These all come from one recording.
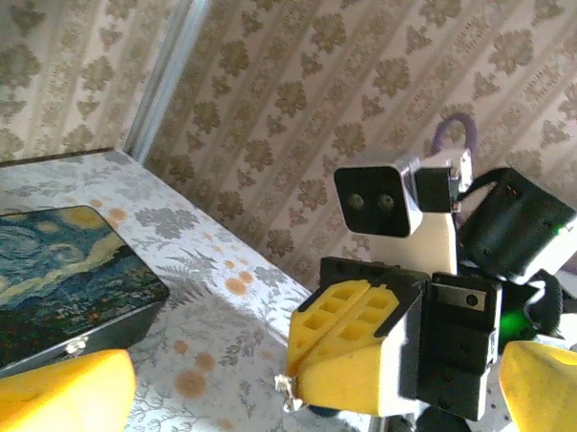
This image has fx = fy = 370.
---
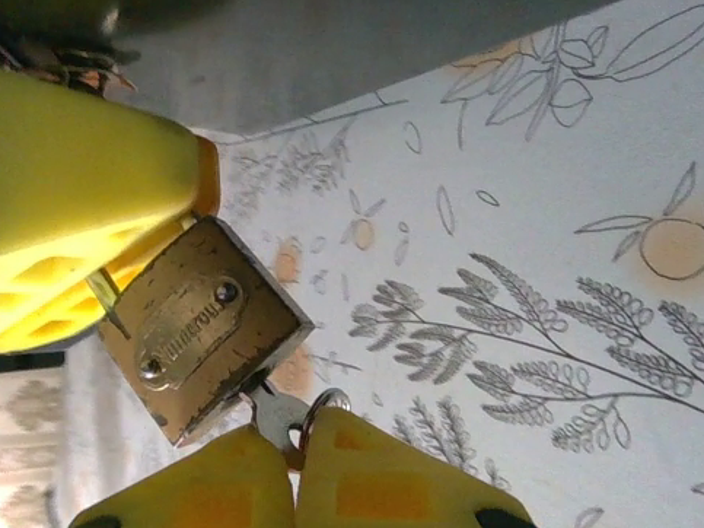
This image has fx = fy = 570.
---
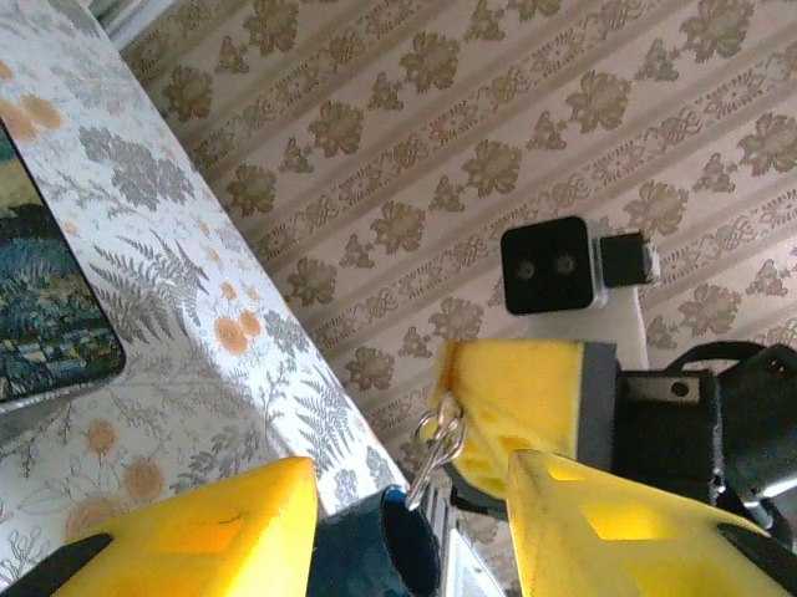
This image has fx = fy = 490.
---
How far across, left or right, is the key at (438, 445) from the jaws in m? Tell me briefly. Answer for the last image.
About 0.009 meters to the right, I think.

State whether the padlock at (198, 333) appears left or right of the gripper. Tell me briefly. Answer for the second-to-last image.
Left, as far as I can tell.

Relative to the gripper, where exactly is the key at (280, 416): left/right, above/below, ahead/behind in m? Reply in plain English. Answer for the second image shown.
0.002 meters to the left, 0.009 meters up and 0.002 meters back in the gripper frame.

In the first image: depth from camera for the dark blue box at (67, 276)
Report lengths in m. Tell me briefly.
0.393 meters, roughly.

